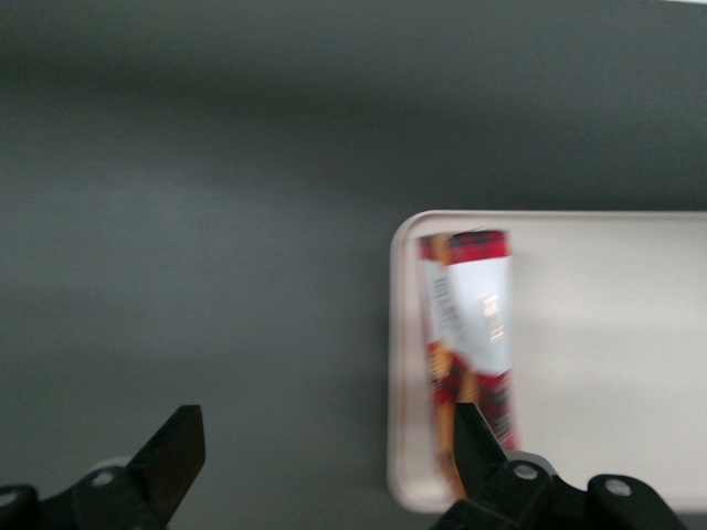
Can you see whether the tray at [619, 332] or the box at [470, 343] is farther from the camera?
the tray
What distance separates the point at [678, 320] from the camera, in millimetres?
378 millimetres
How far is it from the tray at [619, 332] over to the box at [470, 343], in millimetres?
162 millimetres
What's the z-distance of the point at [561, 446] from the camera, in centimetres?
38.2 centimetres
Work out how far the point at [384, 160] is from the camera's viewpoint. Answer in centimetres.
37.1 centimetres
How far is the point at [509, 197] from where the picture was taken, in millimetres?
374 millimetres
